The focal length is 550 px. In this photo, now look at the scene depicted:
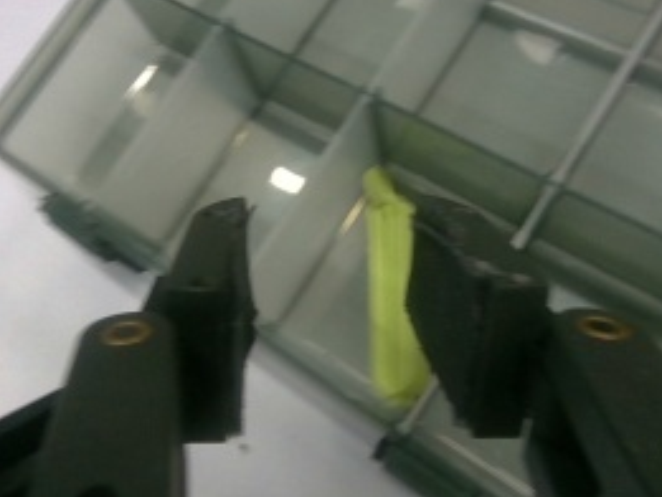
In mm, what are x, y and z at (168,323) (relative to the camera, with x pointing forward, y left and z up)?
(73, 22, -10)

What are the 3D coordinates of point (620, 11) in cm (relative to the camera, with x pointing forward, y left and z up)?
(17.4, -8.7, 7.2)

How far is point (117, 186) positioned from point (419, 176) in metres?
0.088

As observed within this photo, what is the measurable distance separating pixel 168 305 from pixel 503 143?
0.419ft

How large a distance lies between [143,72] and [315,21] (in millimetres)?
66

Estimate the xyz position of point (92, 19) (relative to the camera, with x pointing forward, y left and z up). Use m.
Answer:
(0.170, 0.076, 0.073)

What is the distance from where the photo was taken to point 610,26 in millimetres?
173

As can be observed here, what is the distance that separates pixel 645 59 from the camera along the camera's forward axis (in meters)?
0.168

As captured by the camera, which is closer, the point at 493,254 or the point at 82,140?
the point at 493,254

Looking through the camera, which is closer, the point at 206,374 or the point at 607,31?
the point at 206,374

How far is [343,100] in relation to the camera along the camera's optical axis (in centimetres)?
14.9

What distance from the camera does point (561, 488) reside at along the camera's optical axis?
0.070 metres

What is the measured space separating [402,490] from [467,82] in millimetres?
124

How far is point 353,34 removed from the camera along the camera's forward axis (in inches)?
7.51

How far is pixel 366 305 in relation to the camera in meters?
0.165

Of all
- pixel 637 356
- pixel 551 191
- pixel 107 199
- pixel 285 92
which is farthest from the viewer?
pixel 285 92

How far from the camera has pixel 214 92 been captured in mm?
164

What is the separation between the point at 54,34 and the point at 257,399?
0.419 ft

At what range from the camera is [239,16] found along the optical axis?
0.177 m

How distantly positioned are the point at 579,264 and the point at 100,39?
0.163 metres

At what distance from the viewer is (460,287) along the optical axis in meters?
0.083

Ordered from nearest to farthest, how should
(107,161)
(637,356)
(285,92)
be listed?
(637,356), (285,92), (107,161)
